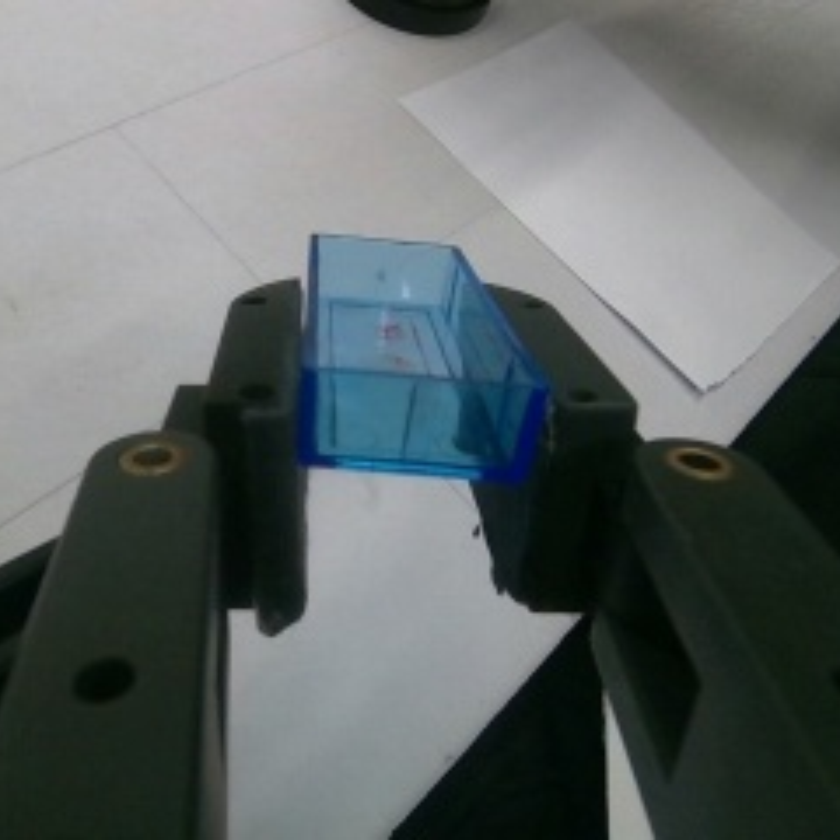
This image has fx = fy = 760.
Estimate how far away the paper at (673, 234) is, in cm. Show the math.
Actual size ≈ 14.7 cm
Edge pixels: (490, 60), (773, 330)
Size in pixels = √((773 - 490)² + (330 - 60)²) = 391 px
Depth = focal length × actual size / size in pixels = 760 × 14.7 / 391 = 28.6 cm
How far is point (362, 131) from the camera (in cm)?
26.3
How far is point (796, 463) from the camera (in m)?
0.255
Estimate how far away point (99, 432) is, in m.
0.189
